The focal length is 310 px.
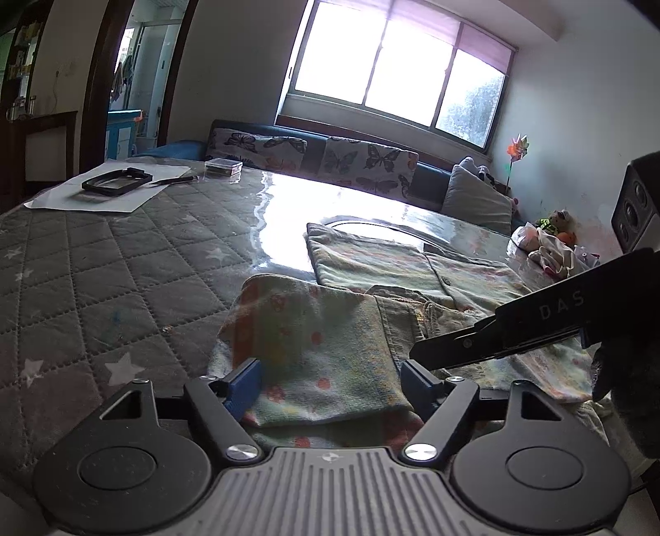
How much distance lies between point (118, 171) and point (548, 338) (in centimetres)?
58.9

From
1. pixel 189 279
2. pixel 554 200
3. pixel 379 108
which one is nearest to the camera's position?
pixel 189 279

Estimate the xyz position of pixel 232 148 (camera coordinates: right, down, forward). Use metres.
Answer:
(-0.607, -0.863, 1.651)

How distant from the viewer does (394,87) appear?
93.64 inches

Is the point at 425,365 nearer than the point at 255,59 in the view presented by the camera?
Yes

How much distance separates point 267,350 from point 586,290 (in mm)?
165

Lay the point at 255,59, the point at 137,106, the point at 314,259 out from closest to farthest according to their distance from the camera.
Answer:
1. the point at 314,259
2. the point at 255,59
3. the point at 137,106

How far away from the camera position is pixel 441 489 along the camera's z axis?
4.8 cm

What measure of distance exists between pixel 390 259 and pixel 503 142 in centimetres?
295.0

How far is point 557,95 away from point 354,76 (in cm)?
184.5

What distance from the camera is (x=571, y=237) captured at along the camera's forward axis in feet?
5.26

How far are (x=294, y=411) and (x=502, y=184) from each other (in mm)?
2719

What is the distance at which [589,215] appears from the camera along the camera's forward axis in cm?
149.0

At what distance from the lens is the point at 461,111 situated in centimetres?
248.2

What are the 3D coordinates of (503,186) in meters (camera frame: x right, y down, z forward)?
(1.494, -0.905, 2.263)

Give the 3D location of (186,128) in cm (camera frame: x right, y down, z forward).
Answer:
(-102.0, -113.0, 175.4)

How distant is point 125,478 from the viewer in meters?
0.04

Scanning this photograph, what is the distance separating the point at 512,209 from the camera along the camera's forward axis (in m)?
2.14

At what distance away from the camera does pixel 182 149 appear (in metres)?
1.38

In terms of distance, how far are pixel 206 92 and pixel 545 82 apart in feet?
9.18

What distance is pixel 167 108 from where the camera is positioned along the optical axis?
165.8cm

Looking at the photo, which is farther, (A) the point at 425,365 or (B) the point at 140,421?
(A) the point at 425,365

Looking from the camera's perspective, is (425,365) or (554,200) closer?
(425,365)
